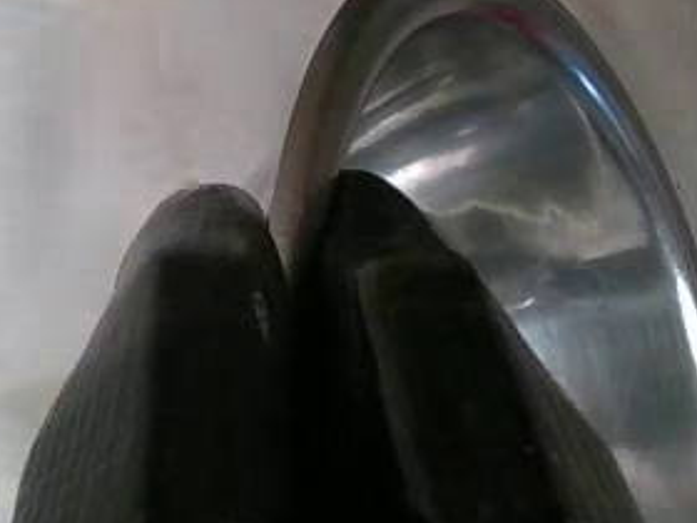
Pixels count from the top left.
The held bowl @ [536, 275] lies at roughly 193 mm from the camera.
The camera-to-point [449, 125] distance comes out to 172 mm.
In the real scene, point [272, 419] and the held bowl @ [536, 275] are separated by 136 mm, point to point.
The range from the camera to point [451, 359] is 69 mm.
